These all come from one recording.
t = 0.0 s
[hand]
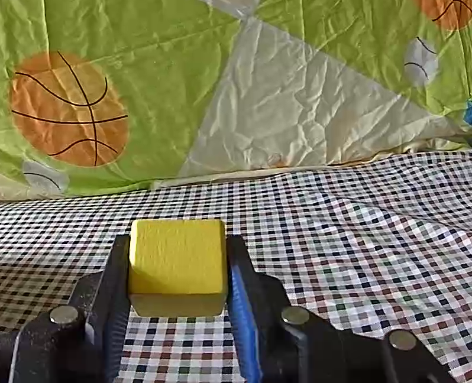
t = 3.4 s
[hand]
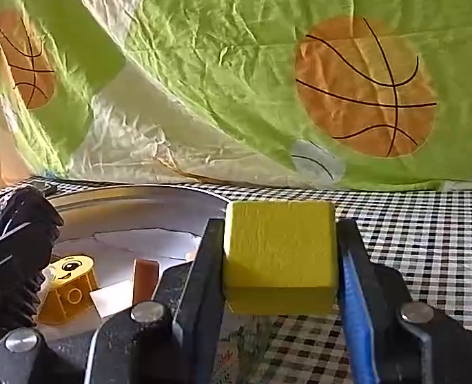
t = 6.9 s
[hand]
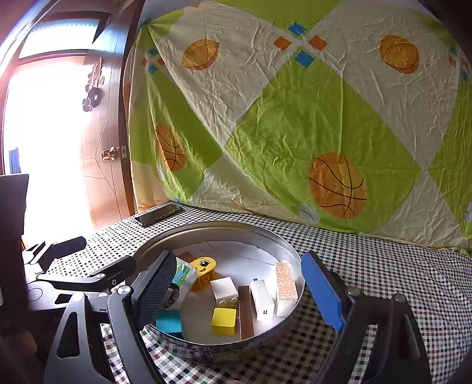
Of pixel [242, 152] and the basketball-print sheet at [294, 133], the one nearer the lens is the basketball-print sheet at [294, 133].
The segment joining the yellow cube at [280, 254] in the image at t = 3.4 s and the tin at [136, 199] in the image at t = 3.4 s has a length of 32.8 cm.
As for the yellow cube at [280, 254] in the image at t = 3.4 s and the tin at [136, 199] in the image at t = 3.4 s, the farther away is the tin.
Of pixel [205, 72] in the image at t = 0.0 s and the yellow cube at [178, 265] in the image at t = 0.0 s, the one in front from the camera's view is the yellow cube at [178, 265] in the image at t = 0.0 s.
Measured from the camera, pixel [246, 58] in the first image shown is 42.2 cm away.
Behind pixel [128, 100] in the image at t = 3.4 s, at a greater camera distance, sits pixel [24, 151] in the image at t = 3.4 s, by 10.3 cm.
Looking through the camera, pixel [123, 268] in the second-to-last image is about 37.8 cm away.
